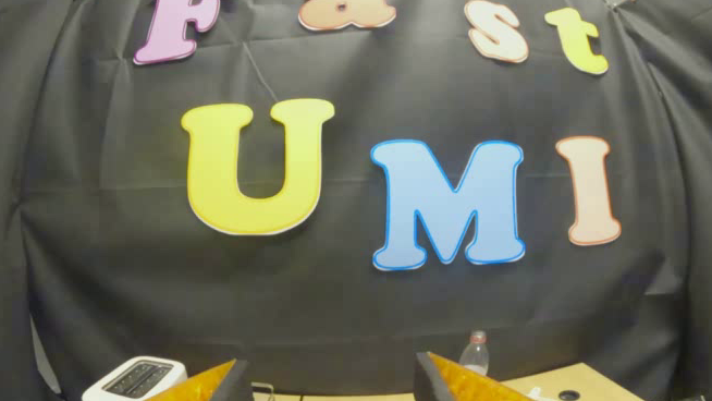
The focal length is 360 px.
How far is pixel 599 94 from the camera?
0.813 m

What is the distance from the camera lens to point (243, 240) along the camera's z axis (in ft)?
2.388

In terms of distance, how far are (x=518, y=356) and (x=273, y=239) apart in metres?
0.703

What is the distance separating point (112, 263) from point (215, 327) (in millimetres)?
313

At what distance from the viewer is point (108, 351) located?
675 millimetres

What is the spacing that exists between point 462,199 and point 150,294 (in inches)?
30.48

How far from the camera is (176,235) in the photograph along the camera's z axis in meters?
0.711

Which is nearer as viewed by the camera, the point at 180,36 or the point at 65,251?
the point at 65,251

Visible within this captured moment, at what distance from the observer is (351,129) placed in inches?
30.10

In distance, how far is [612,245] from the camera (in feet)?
2.498

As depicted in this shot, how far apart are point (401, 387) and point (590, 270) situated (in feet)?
1.965

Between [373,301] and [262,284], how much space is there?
25.2 cm

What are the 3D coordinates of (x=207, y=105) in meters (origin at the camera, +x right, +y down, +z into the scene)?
(-0.348, -0.260, 0.743)

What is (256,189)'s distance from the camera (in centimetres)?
74.4

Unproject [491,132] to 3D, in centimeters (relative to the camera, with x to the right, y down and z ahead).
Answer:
(33.0, -18.6, 78.4)

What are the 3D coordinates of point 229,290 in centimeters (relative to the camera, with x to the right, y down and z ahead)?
(-28.4, 23.1, 72.3)

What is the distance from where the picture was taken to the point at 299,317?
0.735 metres

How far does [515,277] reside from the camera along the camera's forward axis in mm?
754

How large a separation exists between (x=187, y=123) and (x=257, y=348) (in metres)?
0.623
